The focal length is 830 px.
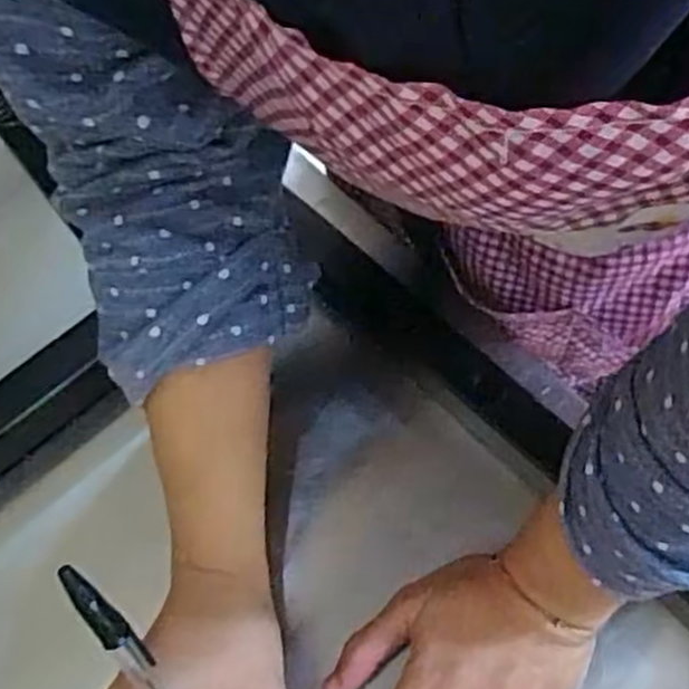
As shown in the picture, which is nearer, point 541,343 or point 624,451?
point 624,451

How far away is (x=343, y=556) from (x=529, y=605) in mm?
103

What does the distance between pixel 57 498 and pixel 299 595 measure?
14.7 centimetres

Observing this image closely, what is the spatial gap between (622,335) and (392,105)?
322 millimetres

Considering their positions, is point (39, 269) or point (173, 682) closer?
point (173, 682)

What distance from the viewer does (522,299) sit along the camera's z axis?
0.46 meters

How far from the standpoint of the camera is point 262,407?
1.290 feet

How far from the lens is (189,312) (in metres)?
0.36

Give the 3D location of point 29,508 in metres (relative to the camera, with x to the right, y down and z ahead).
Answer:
(-0.172, 0.091, 0.471)

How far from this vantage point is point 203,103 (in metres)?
0.33

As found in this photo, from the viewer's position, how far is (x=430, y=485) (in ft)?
1.42

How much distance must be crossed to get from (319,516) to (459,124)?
0.987ft

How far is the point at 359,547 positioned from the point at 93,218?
20.5 centimetres

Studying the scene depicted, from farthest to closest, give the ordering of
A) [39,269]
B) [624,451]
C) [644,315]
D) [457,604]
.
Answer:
[39,269] > [644,315] > [457,604] > [624,451]

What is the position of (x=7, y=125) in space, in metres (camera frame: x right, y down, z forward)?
(-0.173, -0.112, 0.453)

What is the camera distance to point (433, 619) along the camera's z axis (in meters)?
0.38

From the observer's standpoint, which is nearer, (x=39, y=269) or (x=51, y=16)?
(x=51, y=16)

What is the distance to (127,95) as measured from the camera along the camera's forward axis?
30.8cm

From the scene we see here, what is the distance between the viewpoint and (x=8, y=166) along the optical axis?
552 mm

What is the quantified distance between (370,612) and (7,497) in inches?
8.34

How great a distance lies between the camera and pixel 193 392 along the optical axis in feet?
1.21

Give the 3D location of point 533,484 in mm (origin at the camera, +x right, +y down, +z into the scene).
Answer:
(97, 72, 415)

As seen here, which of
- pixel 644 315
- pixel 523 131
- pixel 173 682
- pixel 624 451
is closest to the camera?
pixel 523 131
